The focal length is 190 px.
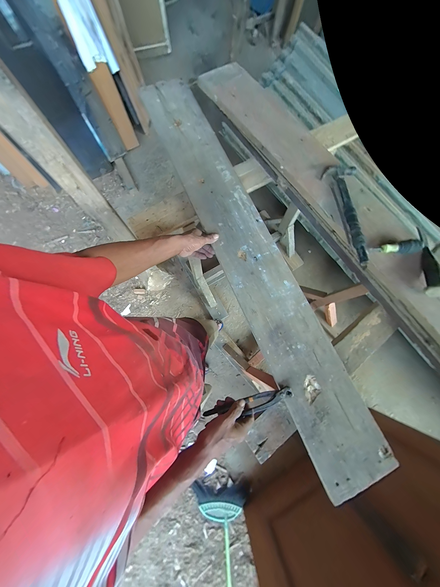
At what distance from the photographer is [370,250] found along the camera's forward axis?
55.6cm

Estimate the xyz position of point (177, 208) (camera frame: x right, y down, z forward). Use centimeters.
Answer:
(-14.2, -28.3, 63.5)

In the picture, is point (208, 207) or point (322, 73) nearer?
point (208, 207)

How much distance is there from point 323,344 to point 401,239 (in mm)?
380

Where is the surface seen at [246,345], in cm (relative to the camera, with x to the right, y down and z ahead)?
(19.1, 37.0, 137.0)

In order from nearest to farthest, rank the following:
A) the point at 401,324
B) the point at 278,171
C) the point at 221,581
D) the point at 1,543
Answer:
the point at 1,543
the point at 401,324
the point at 278,171
the point at 221,581

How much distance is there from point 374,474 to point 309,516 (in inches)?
37.53

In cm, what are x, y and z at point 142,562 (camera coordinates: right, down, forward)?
(-41.2, 143.8, 101.7)

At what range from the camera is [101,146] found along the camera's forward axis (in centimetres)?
154.2

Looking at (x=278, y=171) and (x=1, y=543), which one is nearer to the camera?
(x=1, y=543)

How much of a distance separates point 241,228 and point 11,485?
1.986 feet

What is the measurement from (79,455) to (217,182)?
0.698 m

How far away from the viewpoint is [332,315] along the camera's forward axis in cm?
131.8

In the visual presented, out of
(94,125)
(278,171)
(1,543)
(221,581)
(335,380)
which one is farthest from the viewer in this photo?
(94,125)

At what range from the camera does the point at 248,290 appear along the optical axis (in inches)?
21.31

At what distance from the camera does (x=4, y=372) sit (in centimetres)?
12.6

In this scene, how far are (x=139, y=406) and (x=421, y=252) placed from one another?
2.589 feet

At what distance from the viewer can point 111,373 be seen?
0.653ft

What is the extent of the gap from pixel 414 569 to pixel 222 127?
2556mm

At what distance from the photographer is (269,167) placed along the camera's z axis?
70.7 cm

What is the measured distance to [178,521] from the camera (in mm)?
1063

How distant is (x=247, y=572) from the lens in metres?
1.057

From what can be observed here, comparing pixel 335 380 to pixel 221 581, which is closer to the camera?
pixel 335 380
